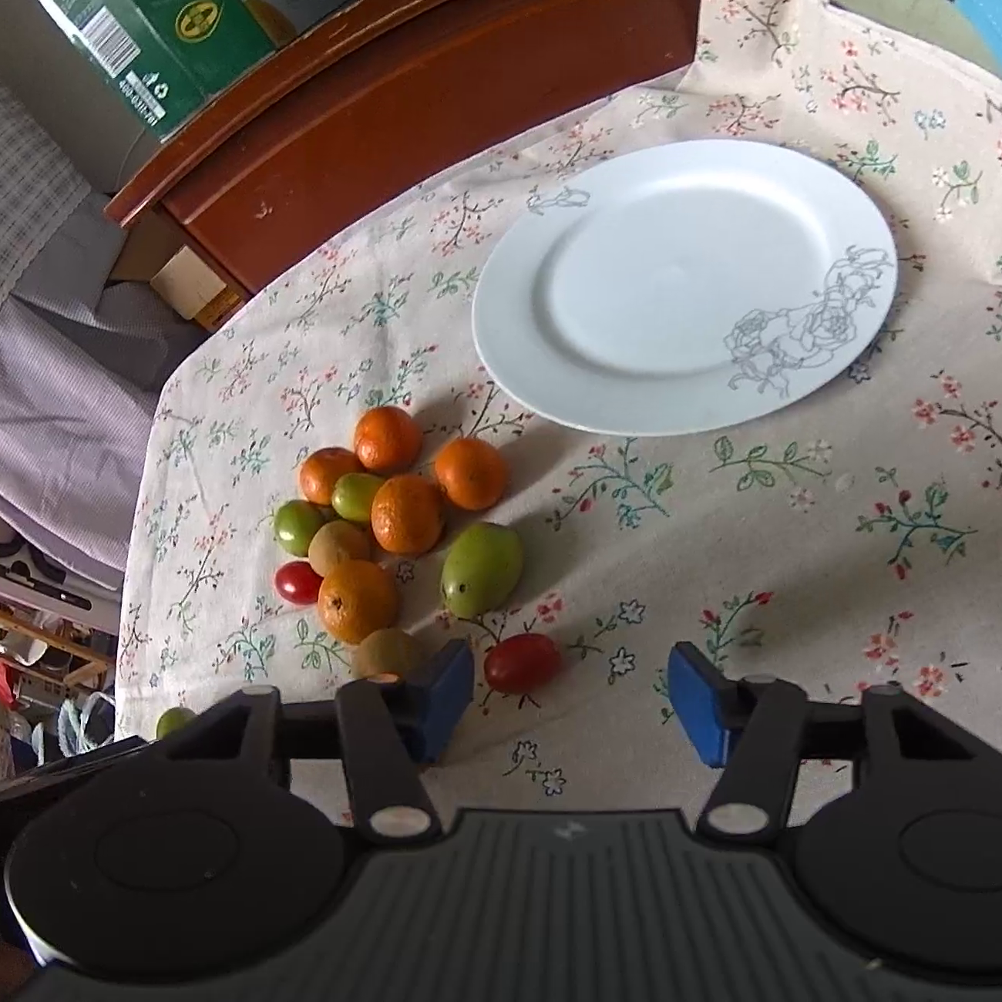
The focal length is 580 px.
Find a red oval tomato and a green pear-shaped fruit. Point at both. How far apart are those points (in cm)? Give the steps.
Red oval tomato: at (522, 662), depth ≈ 18.7 cm
Green pear-shaped fruit: at (483, 565), depth ≈ 20.1 cm
Offset across the image ≈ 3.5 cm
Depth offset = 20.1 − 18.7 = 1.4 cm
Distance = √(offset across the image² + depth offset²) = √(3.5² + 1.4²) = 3.8 cm
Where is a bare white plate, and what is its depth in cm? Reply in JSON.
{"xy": [684, 287], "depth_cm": 24.5}
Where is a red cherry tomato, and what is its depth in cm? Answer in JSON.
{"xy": [295, 579], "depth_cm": 24.4}
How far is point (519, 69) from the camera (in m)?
0.301
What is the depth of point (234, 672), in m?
0.254
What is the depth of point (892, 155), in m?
0.225
